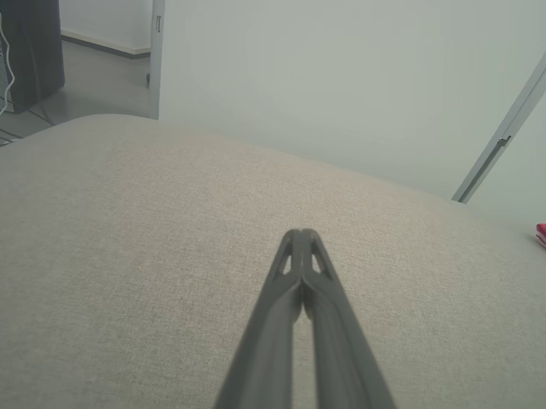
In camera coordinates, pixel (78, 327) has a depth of 18.9cm.
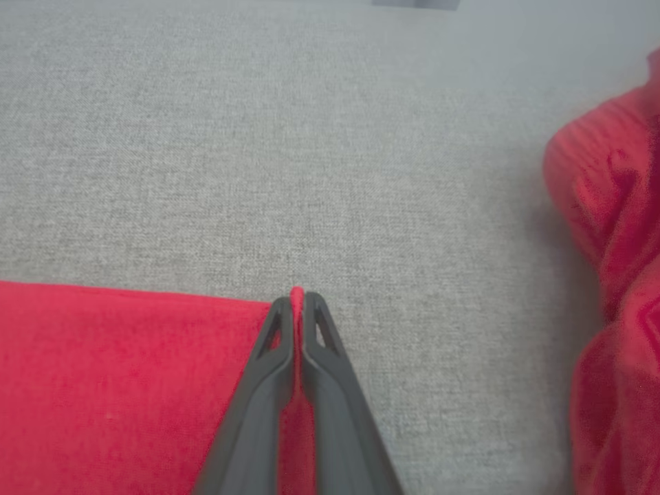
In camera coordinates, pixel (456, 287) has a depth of 12.1cm.
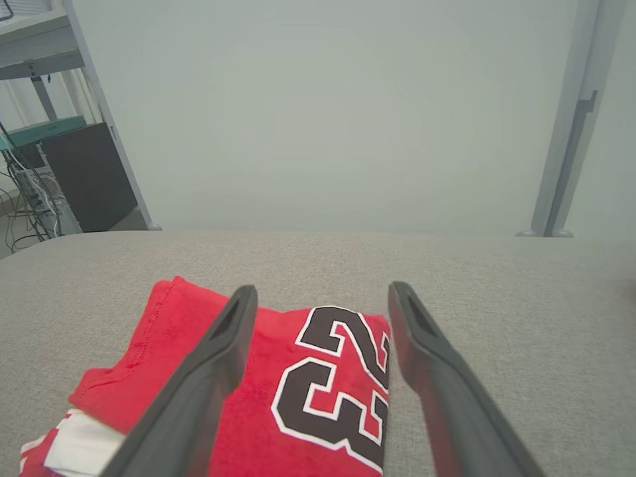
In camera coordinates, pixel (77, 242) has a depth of 53.5cm.
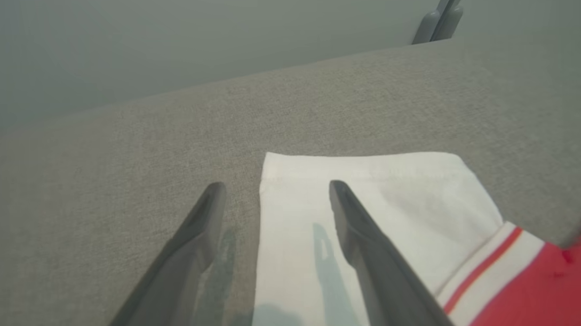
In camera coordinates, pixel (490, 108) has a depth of 21.8cm.
